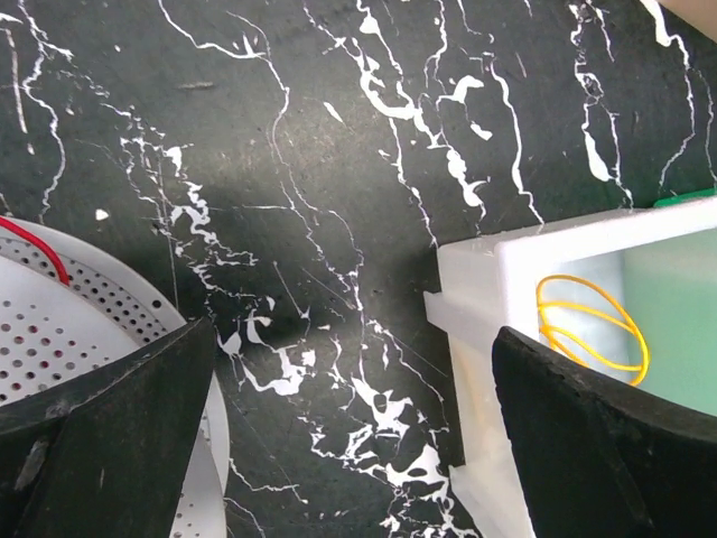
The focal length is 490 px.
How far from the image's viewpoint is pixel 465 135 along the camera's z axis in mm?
221

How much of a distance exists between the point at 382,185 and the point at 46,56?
138 millimetres

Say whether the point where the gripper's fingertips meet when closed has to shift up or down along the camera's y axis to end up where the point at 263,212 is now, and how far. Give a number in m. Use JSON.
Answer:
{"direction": "up", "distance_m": 0.043}

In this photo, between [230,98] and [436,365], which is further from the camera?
[436,365]

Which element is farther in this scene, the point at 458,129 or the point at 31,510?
the point at 458,129

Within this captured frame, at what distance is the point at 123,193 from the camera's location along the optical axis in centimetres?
19.1

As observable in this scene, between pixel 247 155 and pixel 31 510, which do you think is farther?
pixel 247 155

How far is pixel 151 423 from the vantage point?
10.4 centimetres

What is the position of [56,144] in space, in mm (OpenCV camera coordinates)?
(-115, -48, 183)

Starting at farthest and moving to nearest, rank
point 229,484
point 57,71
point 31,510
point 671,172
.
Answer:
1. point 671,172
2. point 229,484
3. point 57,71
4. point 31,510

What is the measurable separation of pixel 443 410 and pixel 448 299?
0.217 feet

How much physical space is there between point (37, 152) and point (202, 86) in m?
0.067

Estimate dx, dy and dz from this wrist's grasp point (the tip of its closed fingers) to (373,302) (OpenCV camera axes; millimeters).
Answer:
(10, -4, 72)

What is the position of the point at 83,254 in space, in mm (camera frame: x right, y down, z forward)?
(-108, -5, 189)

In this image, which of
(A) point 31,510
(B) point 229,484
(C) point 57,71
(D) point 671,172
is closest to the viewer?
(A) point 31,510

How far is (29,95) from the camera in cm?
17.9

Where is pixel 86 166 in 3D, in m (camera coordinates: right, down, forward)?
(-0.105, -0.040, 0.186)

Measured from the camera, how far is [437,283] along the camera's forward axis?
22.6 centimetres

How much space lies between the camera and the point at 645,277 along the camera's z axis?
23.5 cm

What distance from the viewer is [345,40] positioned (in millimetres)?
203

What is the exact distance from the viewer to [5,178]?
7.09 inches

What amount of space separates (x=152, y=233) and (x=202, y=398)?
0.086m

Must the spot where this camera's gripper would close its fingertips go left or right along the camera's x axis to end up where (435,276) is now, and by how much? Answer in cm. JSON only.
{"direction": "right", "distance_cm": 3.9}

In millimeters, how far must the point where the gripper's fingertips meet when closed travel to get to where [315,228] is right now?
73

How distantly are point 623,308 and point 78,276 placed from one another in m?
0.251

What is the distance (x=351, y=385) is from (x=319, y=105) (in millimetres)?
124

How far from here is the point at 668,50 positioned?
0.241 metres
